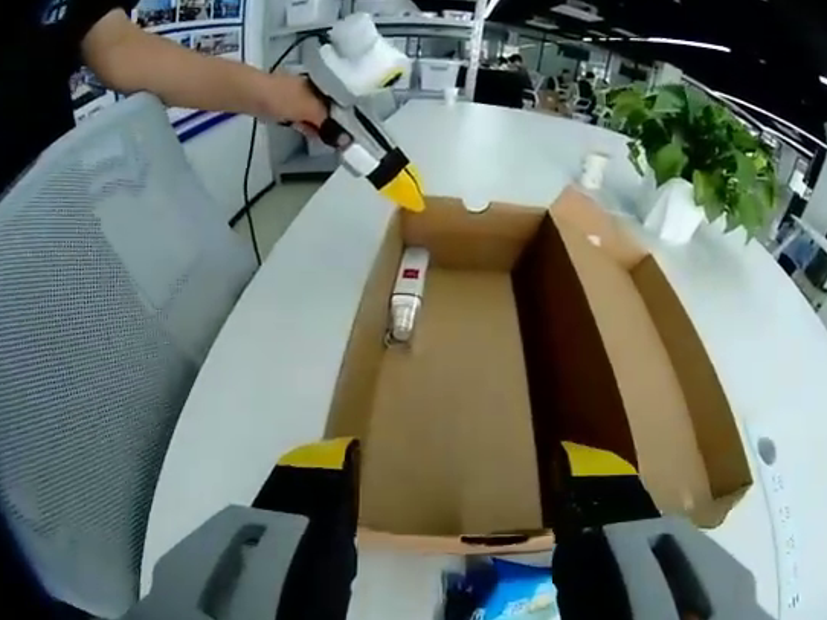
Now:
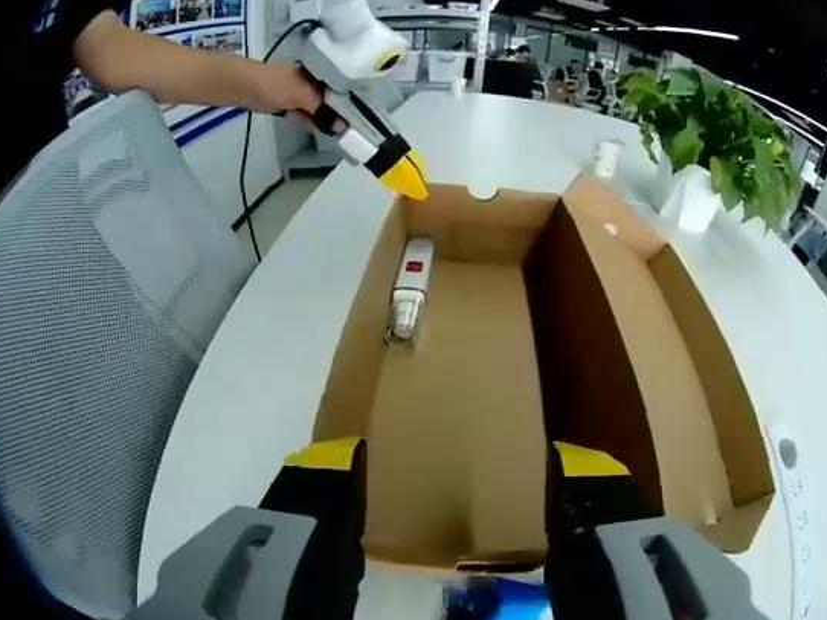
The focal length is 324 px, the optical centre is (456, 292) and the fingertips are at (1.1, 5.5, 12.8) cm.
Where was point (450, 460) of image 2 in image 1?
[445, 453]
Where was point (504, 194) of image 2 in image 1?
[495, 207]
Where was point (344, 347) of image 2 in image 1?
[348, 348]
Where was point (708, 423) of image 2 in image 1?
[686, 421]
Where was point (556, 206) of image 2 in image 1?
[543, 219]
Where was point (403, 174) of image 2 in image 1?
[402, 187]
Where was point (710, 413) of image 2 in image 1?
[688, 412]
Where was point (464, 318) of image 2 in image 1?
[457, 322]
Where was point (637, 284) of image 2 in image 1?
[618, 292]
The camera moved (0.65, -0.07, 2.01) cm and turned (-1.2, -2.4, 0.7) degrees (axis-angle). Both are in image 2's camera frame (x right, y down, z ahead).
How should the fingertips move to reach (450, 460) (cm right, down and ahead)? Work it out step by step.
Match in image 1: (445, 453)
Lens distortion: too large to triangulate
Depth by eye ≈ 19.4 cm
Right of the camera ≈ -0.3 cm
Down from the camera ≈ 11.1 cm
From the fingertips = (right, down, depth) - fingertips = (-0.3, 11.1, 19.4) - (1.1, 5.5, 12.8) = (-1.4, 5.6, 6.6) cm
Between the fingers? no
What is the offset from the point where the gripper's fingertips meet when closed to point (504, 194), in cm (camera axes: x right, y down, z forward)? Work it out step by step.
Match in image 1: (495, 207)
Lens distortion: small
Corrected for the turn = (495, 207) rotated by (1.2, 2.4, -0.7) degrees = (508, 199)
Shift in y = 199 - 194 = 5 px, too small to triangulate
Depth by eye ≈ 29.4 cm
Right of the camera ≈ 4.6 cm
Down from the camera ≈ -9.3 cm
From the fingertips = (right, down, depth) - fingertips = (4.6, -9.3, 29.4) - (1.1, 5.5, 12.8) = (3.5, -14.8, 16.6) cm
Between the fingers? no
